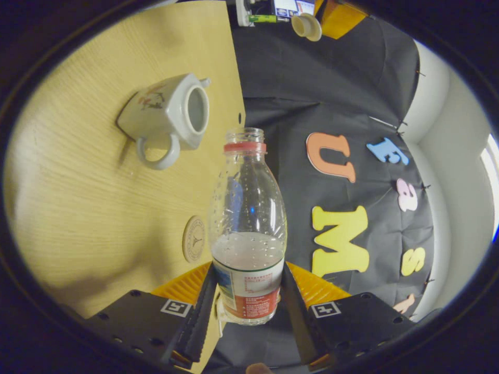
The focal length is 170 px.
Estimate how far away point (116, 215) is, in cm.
11.5
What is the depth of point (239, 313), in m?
0.114
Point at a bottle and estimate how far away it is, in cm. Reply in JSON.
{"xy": [247, 213], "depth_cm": 10.3}
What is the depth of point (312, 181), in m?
0.746
